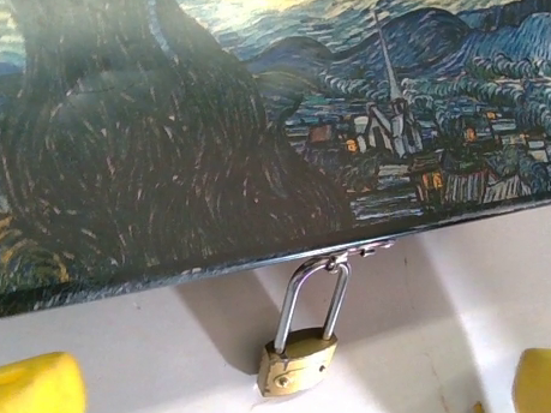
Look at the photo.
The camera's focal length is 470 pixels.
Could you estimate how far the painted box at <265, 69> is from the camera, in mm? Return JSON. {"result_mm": 126}
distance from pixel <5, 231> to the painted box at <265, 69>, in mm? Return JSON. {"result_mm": 73}
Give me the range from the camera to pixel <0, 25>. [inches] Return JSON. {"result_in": 4.0}
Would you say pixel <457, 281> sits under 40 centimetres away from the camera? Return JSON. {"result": true}
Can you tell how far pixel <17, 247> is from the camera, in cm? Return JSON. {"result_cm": 9.5}
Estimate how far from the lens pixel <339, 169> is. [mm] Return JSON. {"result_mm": 131}
